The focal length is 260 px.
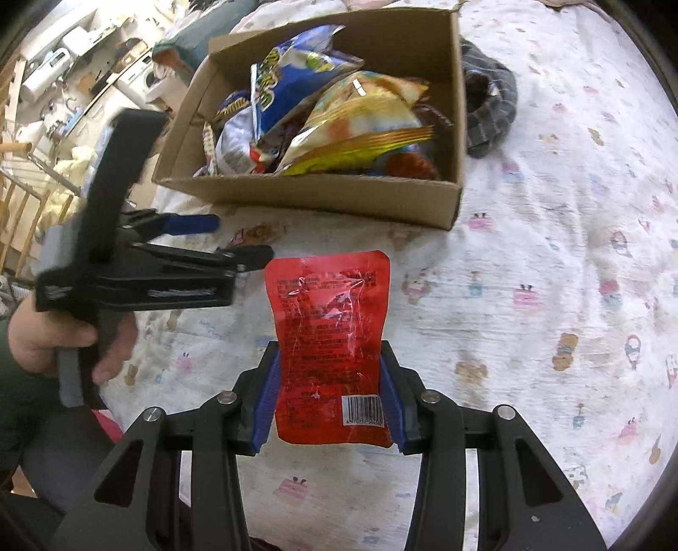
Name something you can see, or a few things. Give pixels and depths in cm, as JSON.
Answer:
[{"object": "red pouch", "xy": [331, 339], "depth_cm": 11.2}, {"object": "cartoon-print bedsheet", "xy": [551, 276], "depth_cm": 14.1}, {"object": "cardboard box", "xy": [322, 195], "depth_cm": 17.5}]

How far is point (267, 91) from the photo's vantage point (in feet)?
0.544

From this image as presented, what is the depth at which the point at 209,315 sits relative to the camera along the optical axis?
23.4 centimetres

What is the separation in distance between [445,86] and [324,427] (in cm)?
31.1

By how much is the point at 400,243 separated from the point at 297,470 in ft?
0.619

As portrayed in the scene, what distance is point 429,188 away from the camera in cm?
12.0

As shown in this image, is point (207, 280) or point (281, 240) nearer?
point (207, 280)

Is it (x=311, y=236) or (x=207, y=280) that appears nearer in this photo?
(x=207, y=280)

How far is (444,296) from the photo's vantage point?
0.168 meters

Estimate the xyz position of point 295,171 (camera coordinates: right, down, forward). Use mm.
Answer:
(-18, -63, 138)

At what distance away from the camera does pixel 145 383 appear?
9.15 inches

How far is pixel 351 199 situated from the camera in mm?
169

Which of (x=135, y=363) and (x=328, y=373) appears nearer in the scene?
(x=328, y=373)

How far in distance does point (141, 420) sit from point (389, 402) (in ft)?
0.276

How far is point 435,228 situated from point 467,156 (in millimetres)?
94

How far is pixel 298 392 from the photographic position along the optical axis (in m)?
0.109

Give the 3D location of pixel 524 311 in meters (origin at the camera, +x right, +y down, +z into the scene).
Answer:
(0.134, 0.020, 0.141)

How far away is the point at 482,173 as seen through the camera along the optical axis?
0.192 m
